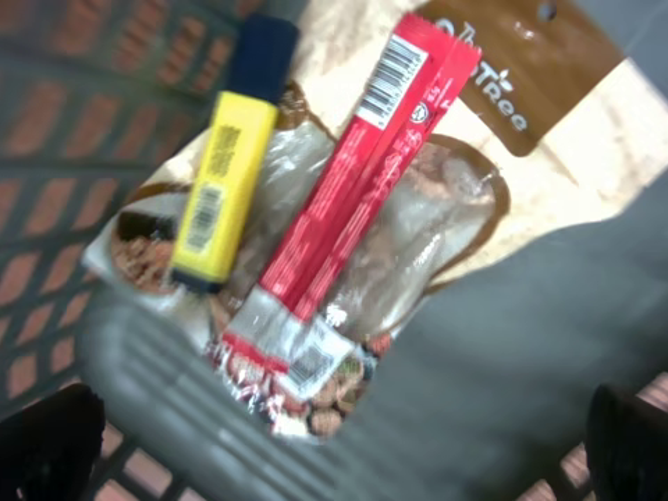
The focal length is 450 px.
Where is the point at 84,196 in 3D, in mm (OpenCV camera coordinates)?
(-100, -21, 180)

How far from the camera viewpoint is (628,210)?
0.194 m

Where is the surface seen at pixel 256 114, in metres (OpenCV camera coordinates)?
(-0.032, -0.056, 0.185)

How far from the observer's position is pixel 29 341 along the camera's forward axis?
0.215 metres

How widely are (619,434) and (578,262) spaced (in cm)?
14.4

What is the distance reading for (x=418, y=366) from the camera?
0.230 meters

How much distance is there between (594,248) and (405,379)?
109 mm

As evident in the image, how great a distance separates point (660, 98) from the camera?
0.600 feet

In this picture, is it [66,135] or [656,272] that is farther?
[656,272]

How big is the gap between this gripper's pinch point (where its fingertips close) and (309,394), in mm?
118

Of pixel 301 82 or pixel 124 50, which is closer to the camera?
pixel 124 50

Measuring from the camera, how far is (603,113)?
180mm

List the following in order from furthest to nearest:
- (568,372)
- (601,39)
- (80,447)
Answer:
1. (568,372)
2. (601,39)
3. (80,447)

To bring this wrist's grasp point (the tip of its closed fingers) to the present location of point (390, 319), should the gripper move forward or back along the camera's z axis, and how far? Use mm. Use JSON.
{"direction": "forward", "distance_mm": 107}

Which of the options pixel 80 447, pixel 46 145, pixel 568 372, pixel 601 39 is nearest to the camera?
pixel 80 447

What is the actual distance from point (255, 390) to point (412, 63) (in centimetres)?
16.0

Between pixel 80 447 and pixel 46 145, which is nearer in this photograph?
pixel 80 447

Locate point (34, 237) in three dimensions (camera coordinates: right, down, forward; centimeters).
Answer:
(-11.4, -0.5, 17.1)

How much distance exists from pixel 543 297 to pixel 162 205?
184mm

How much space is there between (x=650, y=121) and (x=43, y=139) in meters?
0.226

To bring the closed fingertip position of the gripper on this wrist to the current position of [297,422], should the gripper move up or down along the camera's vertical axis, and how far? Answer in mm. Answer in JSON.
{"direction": "down", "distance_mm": 50}

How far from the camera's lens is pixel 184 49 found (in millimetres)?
171

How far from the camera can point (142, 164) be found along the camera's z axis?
197 mm

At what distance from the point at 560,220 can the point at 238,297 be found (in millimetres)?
142

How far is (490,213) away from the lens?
0.187 m

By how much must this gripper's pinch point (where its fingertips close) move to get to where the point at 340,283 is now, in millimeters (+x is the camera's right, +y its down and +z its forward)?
(3, -20, 97)

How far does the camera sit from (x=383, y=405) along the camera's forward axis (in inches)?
9.38
